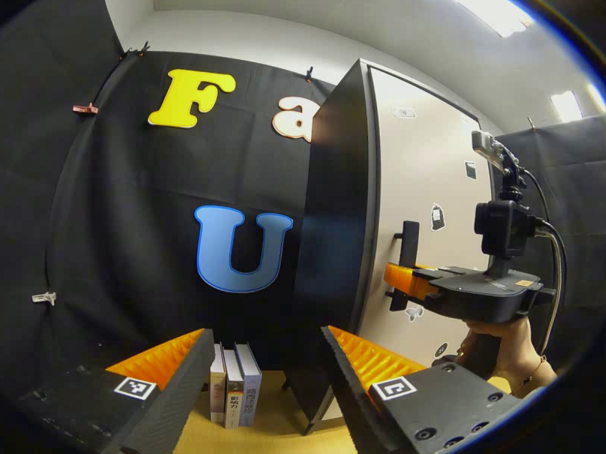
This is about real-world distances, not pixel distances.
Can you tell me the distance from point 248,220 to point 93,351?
31.08 inches

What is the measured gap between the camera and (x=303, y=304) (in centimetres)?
55.9

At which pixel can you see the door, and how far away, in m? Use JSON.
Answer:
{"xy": [426, 192], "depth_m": 0.391}

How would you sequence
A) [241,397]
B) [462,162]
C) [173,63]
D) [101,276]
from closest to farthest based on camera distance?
[241,397] < [462,162] < [101,276] < [173,63]

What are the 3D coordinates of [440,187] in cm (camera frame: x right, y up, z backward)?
(26.7, 8.0, -40.4)

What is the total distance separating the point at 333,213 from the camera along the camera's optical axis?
18.59 inches

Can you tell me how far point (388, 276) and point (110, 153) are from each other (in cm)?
82.7

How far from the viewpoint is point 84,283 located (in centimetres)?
49.0

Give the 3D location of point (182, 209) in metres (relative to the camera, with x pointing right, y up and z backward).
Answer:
(-0.357, 0.057, -0.646)

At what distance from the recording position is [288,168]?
80.0 cm

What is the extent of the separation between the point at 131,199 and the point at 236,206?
0.332 meters

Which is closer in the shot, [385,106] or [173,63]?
[385,106]

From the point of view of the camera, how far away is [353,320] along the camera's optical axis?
341 millimetres

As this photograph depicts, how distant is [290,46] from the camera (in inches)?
39.17

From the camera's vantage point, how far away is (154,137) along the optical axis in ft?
1.997

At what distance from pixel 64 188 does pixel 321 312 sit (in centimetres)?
83.4

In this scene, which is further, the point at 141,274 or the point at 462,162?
the point at 141,274

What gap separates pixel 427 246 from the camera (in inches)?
15.36
